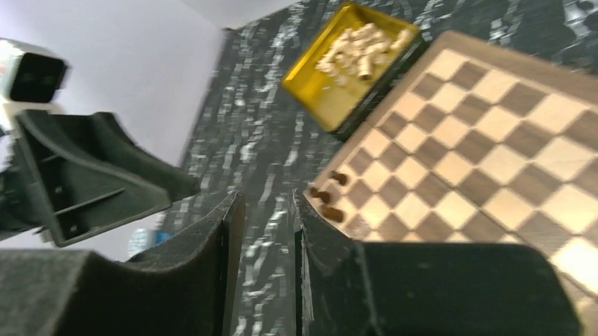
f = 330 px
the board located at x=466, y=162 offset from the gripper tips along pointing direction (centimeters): 11.8
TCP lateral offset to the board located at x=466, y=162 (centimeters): right by 19.2
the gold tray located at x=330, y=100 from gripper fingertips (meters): 0.391
